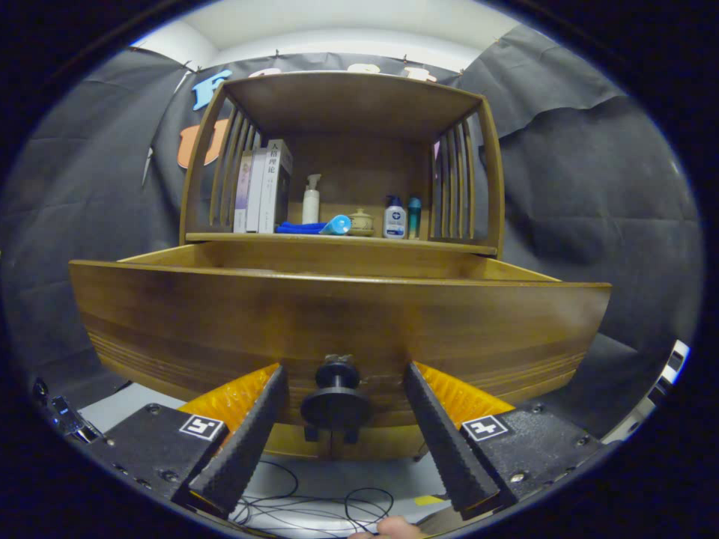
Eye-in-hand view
Give me the depth of the countertop stand books at pixel (265, 187). Use centimetres. 49.8 centimeters.
Where along the depth axis is the small lidded pot at pixel (360, 222), counting from the camera? Use centimetres. 60.9 centimeters.
Depth of the blue cloth at pixel (300, 227) from the viewer? Use centimetres. 53.6 centimeters.
